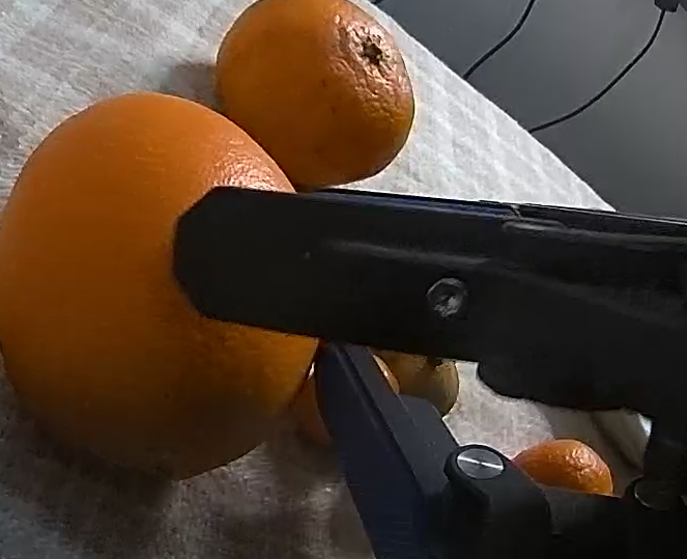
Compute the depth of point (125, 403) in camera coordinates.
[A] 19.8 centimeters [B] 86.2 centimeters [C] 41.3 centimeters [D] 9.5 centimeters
[D]
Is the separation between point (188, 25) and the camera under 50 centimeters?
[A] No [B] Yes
[B]
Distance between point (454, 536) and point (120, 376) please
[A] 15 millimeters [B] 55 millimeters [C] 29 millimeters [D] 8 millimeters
[B]
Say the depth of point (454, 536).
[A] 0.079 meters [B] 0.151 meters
[A]
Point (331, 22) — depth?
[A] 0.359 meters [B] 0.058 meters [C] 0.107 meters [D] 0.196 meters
[D]
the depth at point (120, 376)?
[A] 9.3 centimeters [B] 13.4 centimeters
[A]
